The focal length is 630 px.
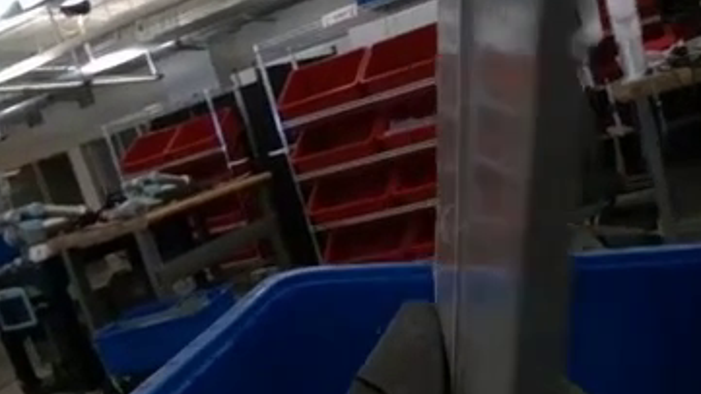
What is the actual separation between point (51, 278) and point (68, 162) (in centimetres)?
202.0

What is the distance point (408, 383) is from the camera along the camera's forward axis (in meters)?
0.07

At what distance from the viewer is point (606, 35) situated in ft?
8.08

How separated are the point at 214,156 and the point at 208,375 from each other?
420.3 cm

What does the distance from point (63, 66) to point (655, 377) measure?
5.44 metres

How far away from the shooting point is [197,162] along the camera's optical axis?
4.59 metres

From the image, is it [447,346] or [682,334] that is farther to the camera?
[682,334]

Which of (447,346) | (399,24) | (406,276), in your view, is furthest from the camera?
(399,24)

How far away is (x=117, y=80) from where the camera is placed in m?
5.22

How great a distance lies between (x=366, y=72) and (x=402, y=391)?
3.53 m

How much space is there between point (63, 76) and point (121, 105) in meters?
0.51

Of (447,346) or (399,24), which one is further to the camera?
(399,24)

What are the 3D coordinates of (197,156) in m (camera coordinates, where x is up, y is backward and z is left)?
(0.288, -4.598, 1.096)

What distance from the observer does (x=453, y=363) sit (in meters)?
0.08

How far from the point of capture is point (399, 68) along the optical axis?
344.7cm

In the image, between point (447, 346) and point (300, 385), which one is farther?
point (300, 385)

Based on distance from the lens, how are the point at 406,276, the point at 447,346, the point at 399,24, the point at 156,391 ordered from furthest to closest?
the point at 399,24
the point at 406,276
the point at 156,391
the point at 447,346

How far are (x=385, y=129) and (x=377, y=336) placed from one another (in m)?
2.98

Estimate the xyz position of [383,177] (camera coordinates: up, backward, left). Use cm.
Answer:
(10.7, -357.4, -19.2)

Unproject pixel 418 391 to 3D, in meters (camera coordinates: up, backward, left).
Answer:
(-0.022, -0.071, -0.008)

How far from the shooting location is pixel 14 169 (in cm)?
508.0

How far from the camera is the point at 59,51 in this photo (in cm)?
512.2

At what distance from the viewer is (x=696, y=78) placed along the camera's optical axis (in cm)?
224.6
